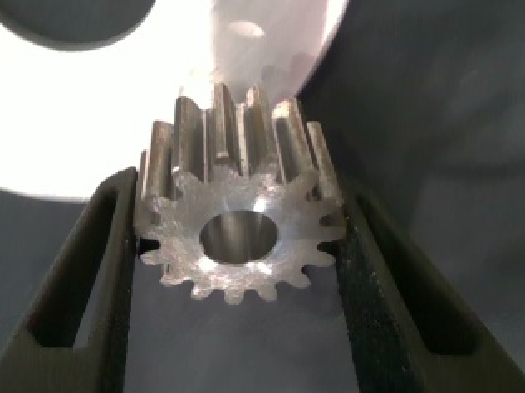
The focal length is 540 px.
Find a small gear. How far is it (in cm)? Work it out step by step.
Pixel: (240, 204)
Edge pixels: (138, 194), (339, 194)
Apparent size = 339 - 138 = 201 px
True size ≈ 3.7 cm
Depth = focal length × true size / apparent size = 540 × 3.7 / 201 = 9.9 cm
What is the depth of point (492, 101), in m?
0.153
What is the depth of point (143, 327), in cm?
20.1
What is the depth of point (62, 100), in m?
0.148
